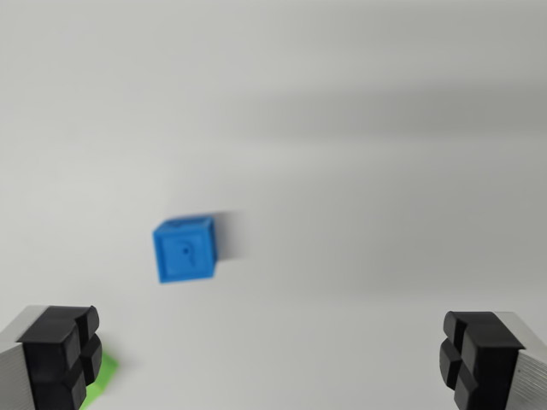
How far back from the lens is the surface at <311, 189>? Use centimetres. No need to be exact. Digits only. 47
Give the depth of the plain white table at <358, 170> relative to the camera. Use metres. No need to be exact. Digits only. 0.47
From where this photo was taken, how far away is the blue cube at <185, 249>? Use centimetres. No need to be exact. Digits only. 42
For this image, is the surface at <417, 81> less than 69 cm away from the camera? Yes
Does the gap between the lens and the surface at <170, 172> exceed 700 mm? No
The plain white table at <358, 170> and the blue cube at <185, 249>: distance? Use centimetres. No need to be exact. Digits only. 20
